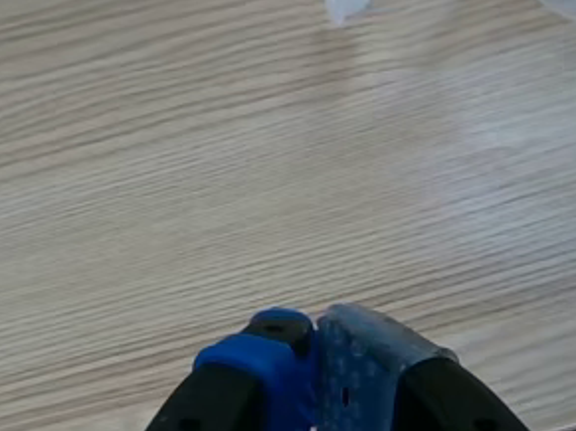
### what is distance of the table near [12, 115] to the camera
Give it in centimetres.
27.7 centimetres

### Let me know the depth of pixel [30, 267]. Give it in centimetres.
25.4 centimetres

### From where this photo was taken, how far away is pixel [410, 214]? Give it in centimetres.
24.5 centimetres

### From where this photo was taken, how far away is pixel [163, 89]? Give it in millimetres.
273 millimetres

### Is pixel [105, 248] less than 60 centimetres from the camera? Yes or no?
yes

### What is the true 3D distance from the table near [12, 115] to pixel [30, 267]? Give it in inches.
2.3 inches

